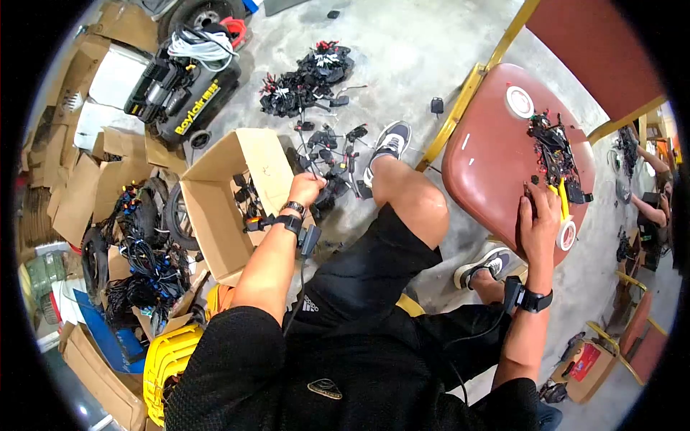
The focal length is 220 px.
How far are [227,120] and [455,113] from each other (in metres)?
0.982

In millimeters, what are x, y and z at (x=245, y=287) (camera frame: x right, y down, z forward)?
(-163, 107, 305)

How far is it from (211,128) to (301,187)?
818 mm

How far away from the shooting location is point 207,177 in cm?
69.6

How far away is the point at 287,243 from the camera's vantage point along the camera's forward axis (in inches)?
15.59

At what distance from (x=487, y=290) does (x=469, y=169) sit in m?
0.425

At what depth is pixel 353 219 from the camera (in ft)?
2.744

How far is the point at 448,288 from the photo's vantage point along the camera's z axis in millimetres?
799

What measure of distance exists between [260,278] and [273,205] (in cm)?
29.9

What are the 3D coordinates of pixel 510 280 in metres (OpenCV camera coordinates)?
(0.291, 0.111, 0.314)

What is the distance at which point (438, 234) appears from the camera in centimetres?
34.9

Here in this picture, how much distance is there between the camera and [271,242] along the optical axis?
0.376 metres

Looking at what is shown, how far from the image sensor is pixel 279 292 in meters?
0.335

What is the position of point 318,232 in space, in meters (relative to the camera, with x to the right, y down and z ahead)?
(-0.069, 0.028, 0.470)

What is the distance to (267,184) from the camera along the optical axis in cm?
58.9

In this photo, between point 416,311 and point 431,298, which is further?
point 431,298

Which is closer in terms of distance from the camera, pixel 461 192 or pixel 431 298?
pixel 461 192

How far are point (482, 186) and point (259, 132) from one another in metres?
0.629

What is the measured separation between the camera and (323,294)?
1.253ft

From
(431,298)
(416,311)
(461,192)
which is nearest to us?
(461,192)

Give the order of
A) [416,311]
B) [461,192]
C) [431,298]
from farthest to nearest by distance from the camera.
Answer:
[431,298]
[416,311]
[461,192]

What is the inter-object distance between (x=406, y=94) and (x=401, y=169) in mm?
532
